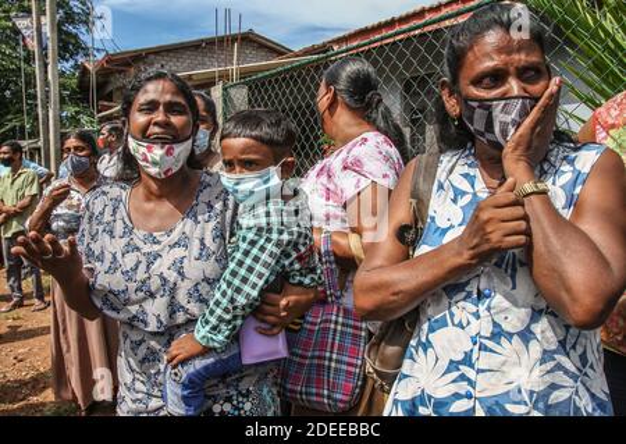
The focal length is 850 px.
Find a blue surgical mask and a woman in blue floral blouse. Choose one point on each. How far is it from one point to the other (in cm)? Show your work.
Blue surgical mask: pixel (253, 185), depth ~ 191.9 cm
Woman in blue floral blouse: pixel (153, 252), depth ~ 182.7 cm
Offset across the image ~ 25.7 cm
Depth offset = 191.9 - 182.7 = 9.2 cm
Total distance = sqrt(offset across the image**2 + depth offset**2) = sqrt(25.7**2 + 9.2**2) = 27.3 cm
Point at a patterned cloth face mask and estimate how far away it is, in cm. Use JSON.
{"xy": [495, 117], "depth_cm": 150.4}
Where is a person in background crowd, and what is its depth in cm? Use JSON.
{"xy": [352, 166], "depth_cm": 202.7}
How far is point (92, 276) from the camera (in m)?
1.901
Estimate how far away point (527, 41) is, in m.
1.509
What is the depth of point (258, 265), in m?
1.748
